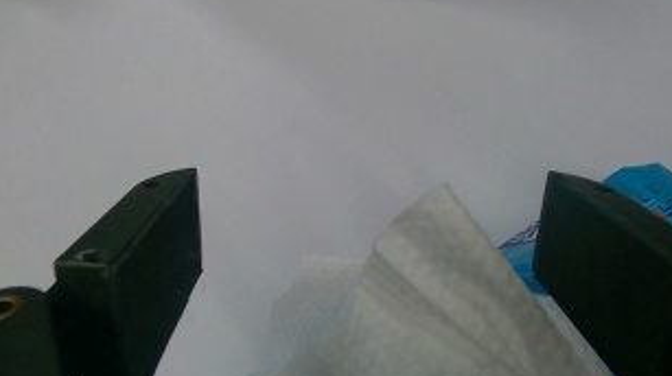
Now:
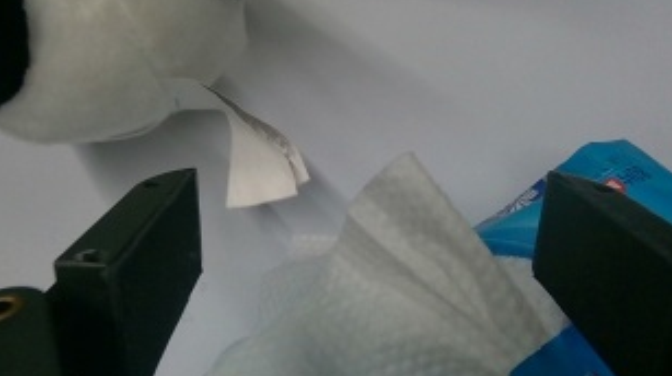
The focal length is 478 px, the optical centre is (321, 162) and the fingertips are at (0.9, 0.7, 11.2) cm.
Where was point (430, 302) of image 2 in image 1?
[466, 349]
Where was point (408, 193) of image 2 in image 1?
[443, 229]
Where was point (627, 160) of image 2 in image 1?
[667, 189]
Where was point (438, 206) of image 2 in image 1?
[478, 246]
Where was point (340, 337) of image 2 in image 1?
out of view
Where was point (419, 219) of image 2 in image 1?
[455, 258]
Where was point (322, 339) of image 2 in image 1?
out of view
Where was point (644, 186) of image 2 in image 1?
out of view
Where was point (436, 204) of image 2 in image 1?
[476, 243]
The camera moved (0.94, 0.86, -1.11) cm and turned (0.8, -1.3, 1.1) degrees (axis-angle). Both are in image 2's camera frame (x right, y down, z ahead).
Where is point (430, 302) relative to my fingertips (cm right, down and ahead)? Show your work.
Match in image 1: (466, 349)
Lens distortion: small
Without the rotation = (466, 349) rotated by (-0.8, 1.3, -1.1) degrees = (482, 355)
Disparity in y = 355 − 302 = 53 px
Pixels from centre = 355 − 162 = 193 px
Depth = (focal length × move down − pixels from centre × move ahead) ÷ disparity = (478 × 0.86 − 193 × (-1.11)) ÷ 53 = (411.08 − (-214.23)) ÷ 53 = 625.31 ÷ 53 = 11.8 cm
Right of the camera = (x − centre x) × depth ÷ focal length = (430 − 321) × 11.8 ÷ 478 = 2.7 cm
Down from the camera = (y − centre y) × depth ÷ focal length = (302 − 162) × 11.8 ÷ 478 = 3.5 cm
Offset = (right, down, depth) − fingertips = (2.7, 3.5, 11.8) − (0.9, 0.7, 11.2) = (1.8, 2.8, 0.6) cm
Between the fingers? no
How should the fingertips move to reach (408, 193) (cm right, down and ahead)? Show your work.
Match in image 1: (443, 229)
Lens distortion: small
Without the rotation = (443, 229) rotated by (-0.8, 1.3, -1.1) degrees = (456, 234)
Disparity in x = 456 − 408 = 48 px
Pixels from centre = 456 − 321 = 135 px
Depth = (focal length × move right − pixels from centre × move ahead) ÷ disparity = (478 × 0.94 − 135 × (-1.11)) ÷ 48 = (449.32 − (-149.85)) ÷ 48 = 599.17 ÷ 48 = 12.5 cm
Right of the camera = (x − centre x) × depth ÷ focal length = (408 − 321) × 12.5 ÷ 478 = 2.3 cm
Down from the camera = (y − centre y) × depth ÷ focal length = (193 − 162) × 12.5 ÷ 478 = 0.8 cm
Offset = (right, down, depth) − fingertips = (2.3, 0.8, 12.5) − (0.9, 0.7, 11.2) = (1.4, 0.1, 1.3) cm
Between the fingers? maybe
